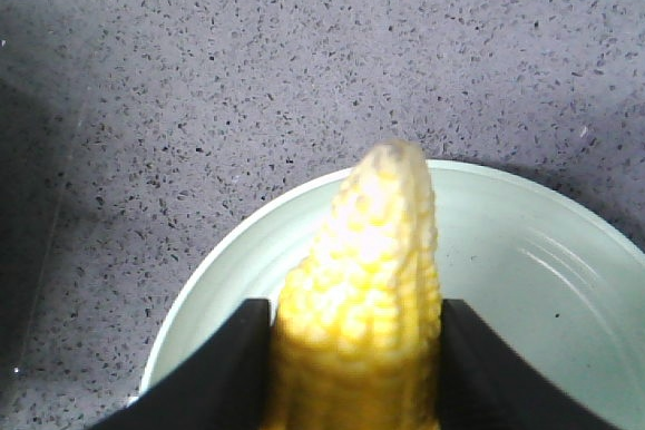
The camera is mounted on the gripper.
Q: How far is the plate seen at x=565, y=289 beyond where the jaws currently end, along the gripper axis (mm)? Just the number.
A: 70
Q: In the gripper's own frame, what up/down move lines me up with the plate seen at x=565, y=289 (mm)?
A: down 28
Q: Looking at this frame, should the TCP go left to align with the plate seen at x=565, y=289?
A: No.
